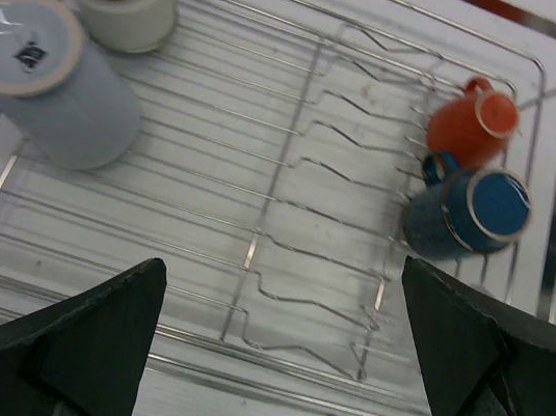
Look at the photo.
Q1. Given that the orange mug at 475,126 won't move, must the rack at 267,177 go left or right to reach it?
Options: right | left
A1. right

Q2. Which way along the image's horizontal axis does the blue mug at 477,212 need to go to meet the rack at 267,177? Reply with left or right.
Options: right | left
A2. left

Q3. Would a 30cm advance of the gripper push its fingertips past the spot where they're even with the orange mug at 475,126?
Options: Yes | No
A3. Yes

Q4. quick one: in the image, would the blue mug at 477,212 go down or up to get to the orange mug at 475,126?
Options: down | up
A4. up

